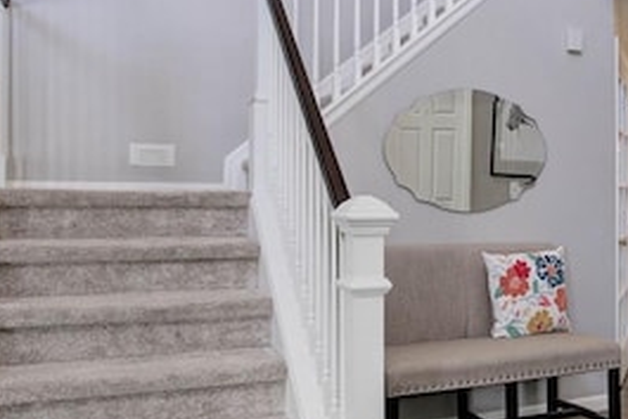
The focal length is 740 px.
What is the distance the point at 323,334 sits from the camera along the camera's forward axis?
2.35 m

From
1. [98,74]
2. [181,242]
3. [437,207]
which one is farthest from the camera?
[98,74]

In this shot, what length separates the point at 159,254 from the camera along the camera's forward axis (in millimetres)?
2925

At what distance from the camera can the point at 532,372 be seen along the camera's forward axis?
118 inches

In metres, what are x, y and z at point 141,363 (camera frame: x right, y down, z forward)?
(-0.54, 0.50, 2.59)

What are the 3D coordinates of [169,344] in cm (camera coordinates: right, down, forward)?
(-47, 47, 271)

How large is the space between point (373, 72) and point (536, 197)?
1.07 meters

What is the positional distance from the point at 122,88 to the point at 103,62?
165 mm

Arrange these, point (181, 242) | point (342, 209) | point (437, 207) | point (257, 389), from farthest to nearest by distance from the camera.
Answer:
point (437, 207) → point (181, 242) → point (257, 389) → point (342, 209)

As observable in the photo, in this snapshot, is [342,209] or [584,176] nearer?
[342,209]

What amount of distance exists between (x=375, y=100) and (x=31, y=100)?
1.91 meters

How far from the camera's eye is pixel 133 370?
2494 mm

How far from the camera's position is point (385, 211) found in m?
2.04

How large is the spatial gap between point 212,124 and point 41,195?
1.47 m

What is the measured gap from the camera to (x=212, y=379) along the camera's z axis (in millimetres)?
2476

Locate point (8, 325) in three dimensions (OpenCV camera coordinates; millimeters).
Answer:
(-927, 364, 2574)

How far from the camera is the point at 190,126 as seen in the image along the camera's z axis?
442cm

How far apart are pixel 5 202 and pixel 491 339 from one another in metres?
2.06

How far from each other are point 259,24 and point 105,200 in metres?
0.95

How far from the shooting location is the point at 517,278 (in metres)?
3.40

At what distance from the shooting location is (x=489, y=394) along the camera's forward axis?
12.0 feet

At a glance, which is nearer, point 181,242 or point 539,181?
point 181,242

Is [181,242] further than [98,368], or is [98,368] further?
[181,242]
